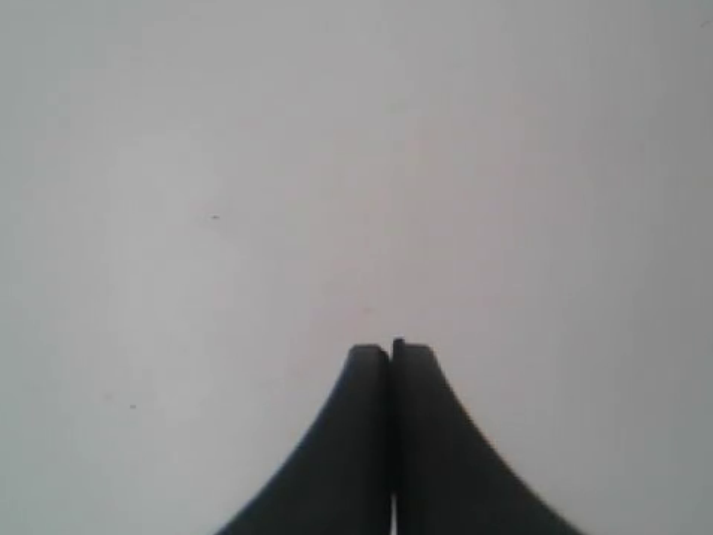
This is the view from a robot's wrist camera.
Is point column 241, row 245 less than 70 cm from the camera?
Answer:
Yes.
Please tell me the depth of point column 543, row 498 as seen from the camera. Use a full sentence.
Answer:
Point column 543, row 498 appears at a camera distance of 28.4 cm.
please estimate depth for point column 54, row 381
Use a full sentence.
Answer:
Seen from the camera, point column 54, row 381 lies at a depth of 29.4 cm.
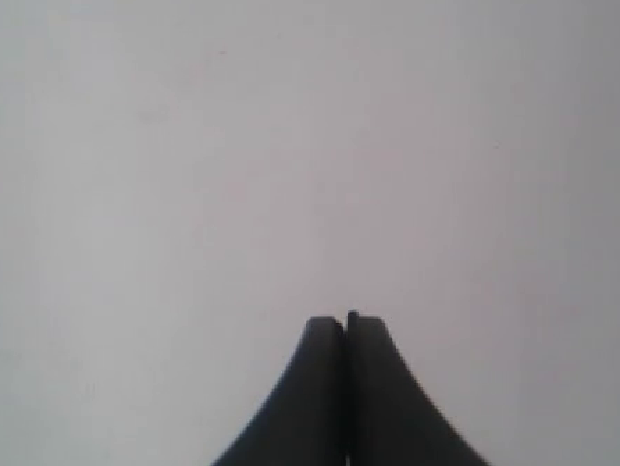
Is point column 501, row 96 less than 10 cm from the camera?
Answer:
No.
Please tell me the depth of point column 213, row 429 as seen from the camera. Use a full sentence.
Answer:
Point column 213, row 429 appears at a camera distance of 26.9 cm.
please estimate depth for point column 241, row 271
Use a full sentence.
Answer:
Seen from the camera, point column 241, row 271 lies at a depth of 25.6 cm.
